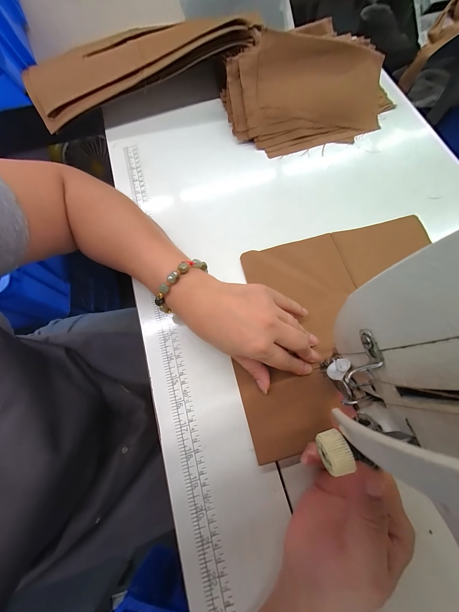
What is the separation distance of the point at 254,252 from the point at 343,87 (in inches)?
12.32

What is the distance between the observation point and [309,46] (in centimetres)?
32.2

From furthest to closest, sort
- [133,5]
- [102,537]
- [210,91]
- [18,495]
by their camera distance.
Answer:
[133,5] > [210,91] > [102,537] > [18,495]

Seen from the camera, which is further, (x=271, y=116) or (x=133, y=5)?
(x=133, y=5)

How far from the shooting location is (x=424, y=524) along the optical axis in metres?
0.204

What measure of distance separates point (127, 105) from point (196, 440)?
1.637ft

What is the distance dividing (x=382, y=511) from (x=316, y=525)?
0.066 metres

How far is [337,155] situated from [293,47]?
16.5cm

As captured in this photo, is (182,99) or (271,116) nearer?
(271,116)

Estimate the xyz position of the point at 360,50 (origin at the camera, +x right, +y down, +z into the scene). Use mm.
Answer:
(205, -401, 333)

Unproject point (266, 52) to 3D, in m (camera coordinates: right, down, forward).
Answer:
(0.055, -0.378, 0.316)

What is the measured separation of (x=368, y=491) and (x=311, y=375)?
11.6cm

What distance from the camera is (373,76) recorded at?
1.128 ft

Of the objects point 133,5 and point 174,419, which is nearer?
point 174,419

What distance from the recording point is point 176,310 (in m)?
0.223

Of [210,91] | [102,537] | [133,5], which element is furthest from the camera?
[133,5]

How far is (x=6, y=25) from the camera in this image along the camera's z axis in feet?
1.199

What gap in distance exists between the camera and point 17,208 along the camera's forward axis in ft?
0.644

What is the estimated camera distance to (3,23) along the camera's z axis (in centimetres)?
36.3

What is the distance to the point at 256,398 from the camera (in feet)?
0.771

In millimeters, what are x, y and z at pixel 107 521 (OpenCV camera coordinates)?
(-187, 331, 325)

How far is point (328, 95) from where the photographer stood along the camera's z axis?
334 millimetres

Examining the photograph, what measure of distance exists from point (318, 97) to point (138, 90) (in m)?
0.281
